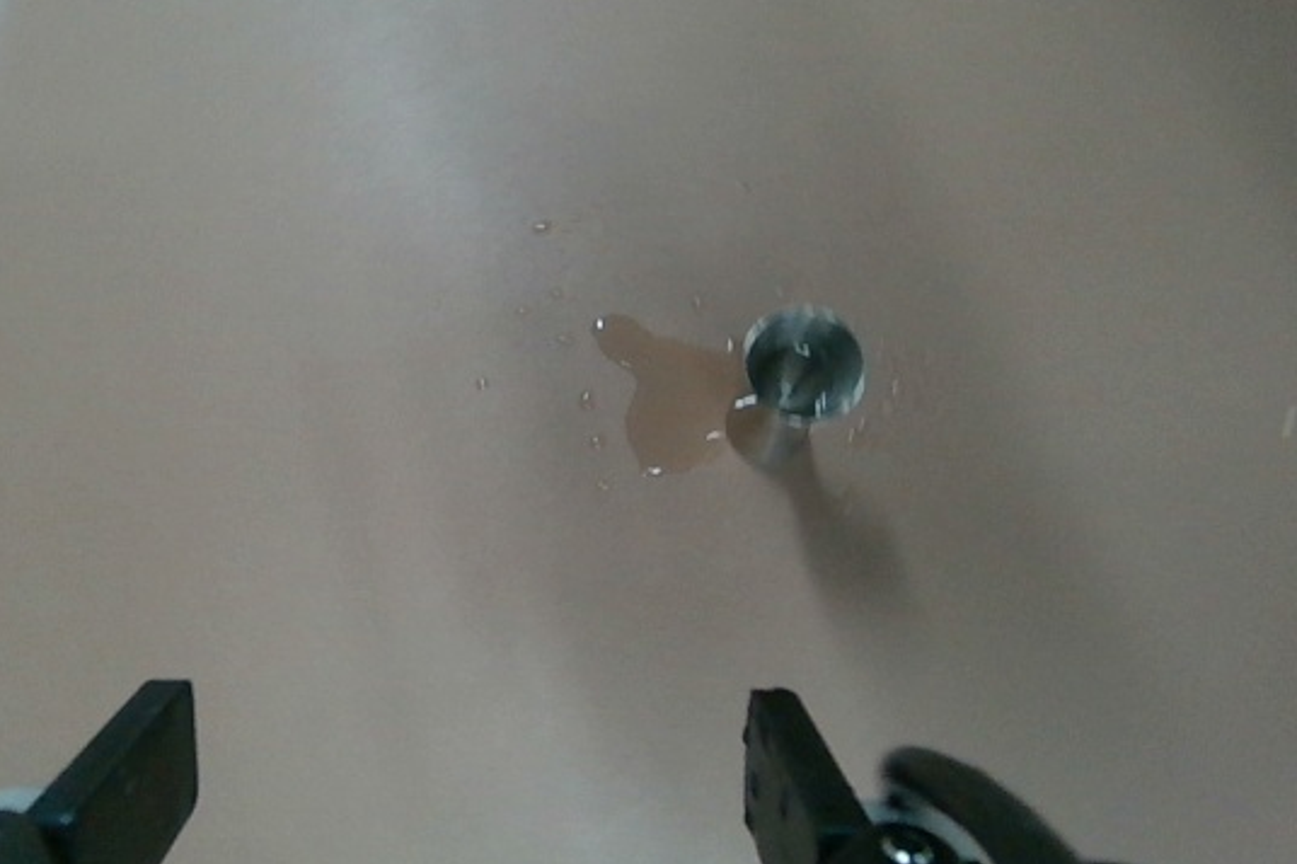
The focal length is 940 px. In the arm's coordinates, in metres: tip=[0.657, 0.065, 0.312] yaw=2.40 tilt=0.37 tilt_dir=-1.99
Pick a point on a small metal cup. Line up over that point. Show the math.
Small metal cup: pixel (804, 364)
Spot straight below the gripper: (593, 669)
Offset right in the image ≈ 0.100 m
Offset up in the image ≈ 0.125 m
Image right, in the arm's axes = (cos(yaw), sin(yaw)) = (cos(2.40), sin(2.40)) = (-0.737, 0.675)
Image up, in the arm's axes = (-sin(yaw), cos(yaw)) = (-0.675, -0.737)
Move = offset right × image right + offset up × image up = 0.100 × (-0.737, 0.675) + 0.125 × (-0.675, -0.737) = (-0.158, -0.025) m
Target = tip + move = (0.657, 0.065) + (-0.158, -0.025) = (0.499, 0.040) m
Distance to move = √((-0.158)² + (-0.025)²) = 0.160 m
Lined up to begin with (within 0.02 m)? 0.160 ≥ 0.02, so no
